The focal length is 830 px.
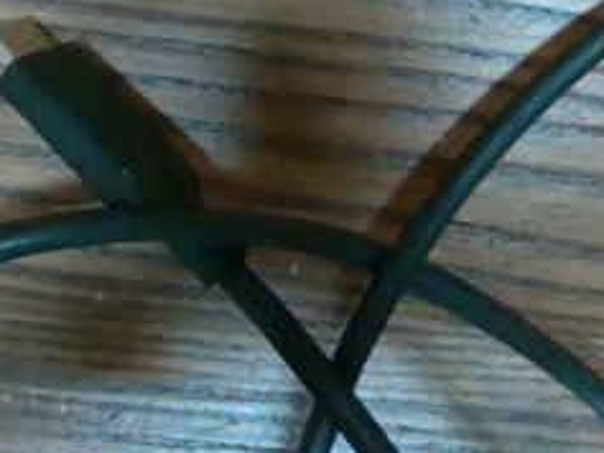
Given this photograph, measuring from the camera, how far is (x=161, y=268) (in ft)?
0.377

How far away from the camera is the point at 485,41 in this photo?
10.7 centimetres

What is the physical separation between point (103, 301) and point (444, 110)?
0.174 ft

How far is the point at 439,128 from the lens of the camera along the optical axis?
10.9 centimetres

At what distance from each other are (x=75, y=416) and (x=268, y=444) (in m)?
0.027

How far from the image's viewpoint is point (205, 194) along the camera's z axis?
0.113 m

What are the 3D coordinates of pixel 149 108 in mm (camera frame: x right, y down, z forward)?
(-20, -15, 110)

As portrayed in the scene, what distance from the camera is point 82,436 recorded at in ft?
0.396

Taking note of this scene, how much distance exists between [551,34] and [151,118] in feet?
0.176

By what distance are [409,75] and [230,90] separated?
0.92 inches

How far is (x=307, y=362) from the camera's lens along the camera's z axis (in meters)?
0.115

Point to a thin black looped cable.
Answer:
(335, 235)

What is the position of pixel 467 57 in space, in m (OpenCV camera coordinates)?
(0.022, -0.022, 0.107)

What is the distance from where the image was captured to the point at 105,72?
0.359ft

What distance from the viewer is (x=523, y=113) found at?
0.321ft
